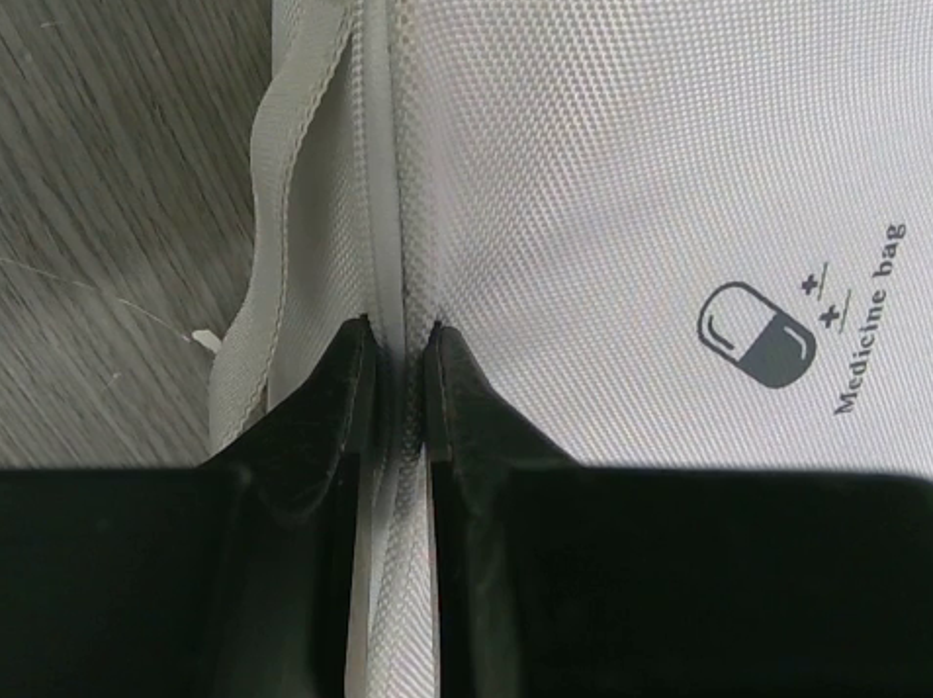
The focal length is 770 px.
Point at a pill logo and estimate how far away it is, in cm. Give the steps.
Position in the image: (746, 331)
Opposite edges: (734, 365), (778, 307)
Size in pixels = √((778 - 734)² + (365 - 307)²) = 73 px
Real size ≈ 1.7 cm
Distance = focal length × real size / size in pixels = 770 × 1.7 / 73 = 17.9 cm
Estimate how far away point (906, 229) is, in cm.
18.7
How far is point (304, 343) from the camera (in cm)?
14.8
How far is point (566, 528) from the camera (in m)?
0.033
